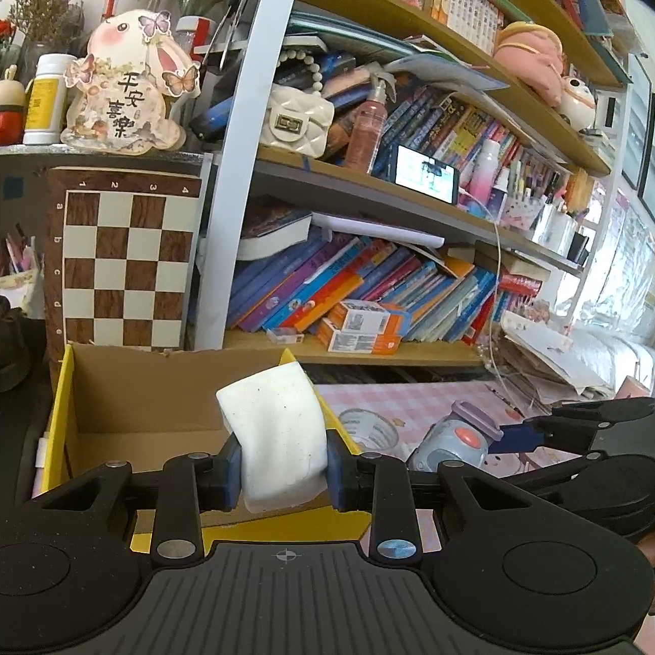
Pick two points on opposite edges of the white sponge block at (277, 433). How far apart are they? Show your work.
Real span: about 5.5 cm
Opposite edges: (261, 372), (296, 505)
Span in pixels = sqrt((296 - 261)^2 + (505 - 372)^2) = 138 px
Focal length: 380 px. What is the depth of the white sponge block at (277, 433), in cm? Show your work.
Depth = focal length * real span / span in pixels = 380 * 5.5 / 138 = 15.1 cm
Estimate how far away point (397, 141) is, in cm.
53.0
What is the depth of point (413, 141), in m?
0.543
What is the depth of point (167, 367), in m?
0.372
